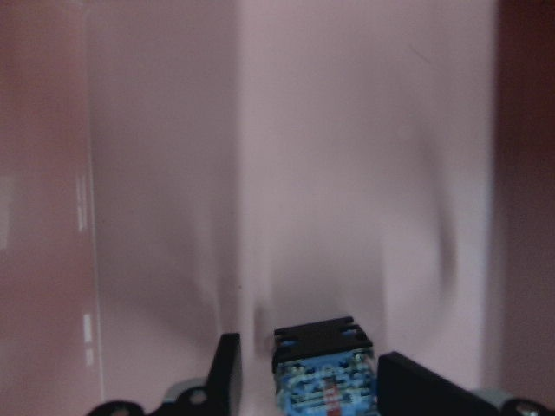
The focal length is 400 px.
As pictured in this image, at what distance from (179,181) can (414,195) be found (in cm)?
9.2

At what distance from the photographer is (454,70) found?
155 millimetres

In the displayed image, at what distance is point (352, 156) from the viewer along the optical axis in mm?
157

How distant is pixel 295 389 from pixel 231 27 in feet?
0.43

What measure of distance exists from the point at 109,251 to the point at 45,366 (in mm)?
55

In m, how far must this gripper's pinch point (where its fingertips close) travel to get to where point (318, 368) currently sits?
0.02

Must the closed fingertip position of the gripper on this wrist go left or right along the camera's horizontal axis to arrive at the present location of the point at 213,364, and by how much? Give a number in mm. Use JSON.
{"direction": "left", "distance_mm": 33}

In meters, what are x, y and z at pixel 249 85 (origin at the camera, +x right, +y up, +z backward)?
(-0.011, 0.046, -0.150)

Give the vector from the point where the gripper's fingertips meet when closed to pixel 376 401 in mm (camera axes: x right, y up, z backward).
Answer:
(22, -10, 18)

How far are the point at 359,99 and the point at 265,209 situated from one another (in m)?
0.06

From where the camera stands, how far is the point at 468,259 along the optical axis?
160 millimetres

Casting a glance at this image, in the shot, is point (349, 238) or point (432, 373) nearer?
point (432, 373)

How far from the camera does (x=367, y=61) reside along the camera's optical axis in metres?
0.15

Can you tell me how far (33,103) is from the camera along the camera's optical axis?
0.15 metres

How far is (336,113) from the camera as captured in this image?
6.08 inches

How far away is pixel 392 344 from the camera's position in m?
0.16

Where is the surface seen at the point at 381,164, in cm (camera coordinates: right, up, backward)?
(4.0, 1.8, -15.7)

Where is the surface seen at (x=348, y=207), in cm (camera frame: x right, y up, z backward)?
(2.7, 0.1, -15.9)

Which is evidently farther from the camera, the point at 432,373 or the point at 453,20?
the point at 453,20

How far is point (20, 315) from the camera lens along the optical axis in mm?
162

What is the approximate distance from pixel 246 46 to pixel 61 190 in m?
0.09

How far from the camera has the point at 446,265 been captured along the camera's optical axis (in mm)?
160

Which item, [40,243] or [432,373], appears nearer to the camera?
[432,373]

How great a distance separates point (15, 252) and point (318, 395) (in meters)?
0.13
